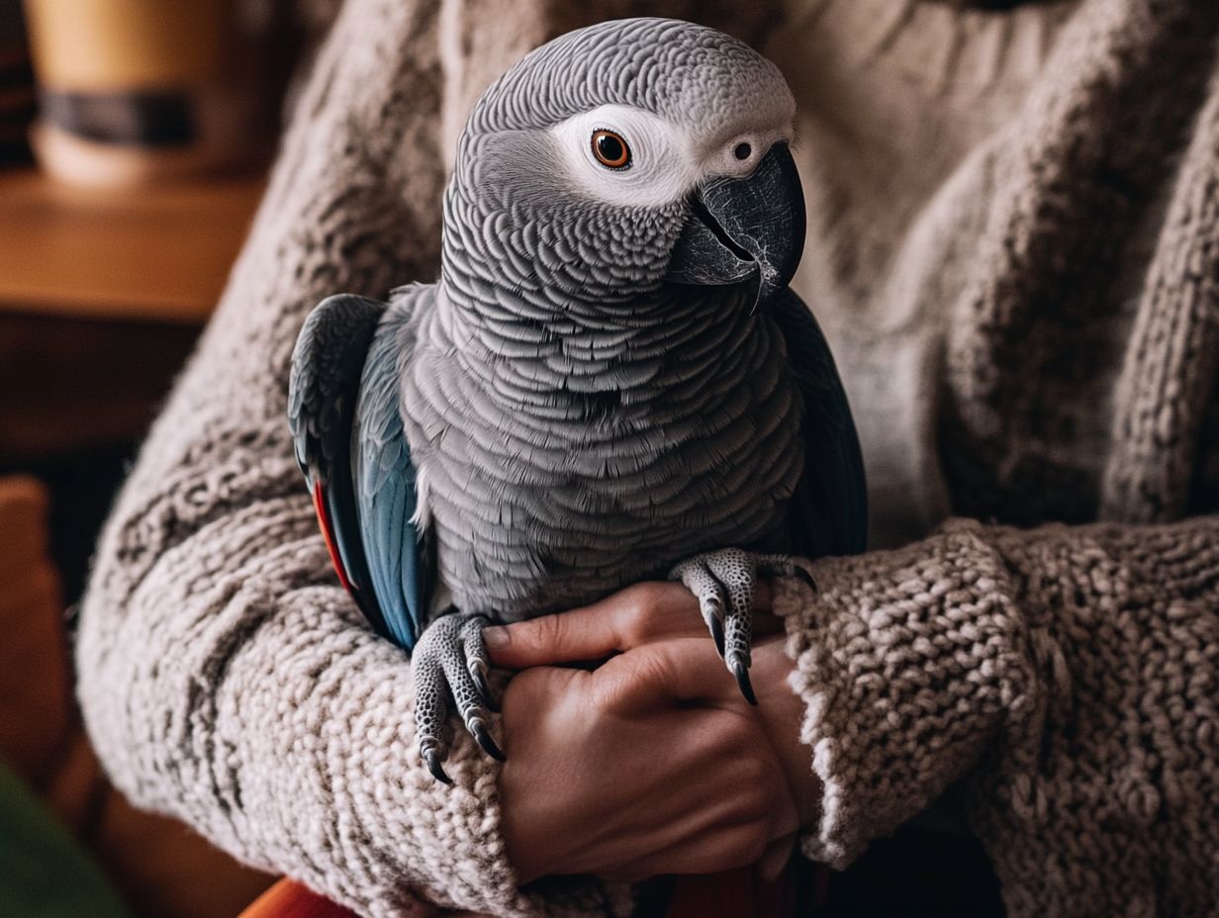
Query: What's the depth of the african grey parrot in this frame?
A) 0.936 m B) 0.545 m
Result: B) 0.545 m
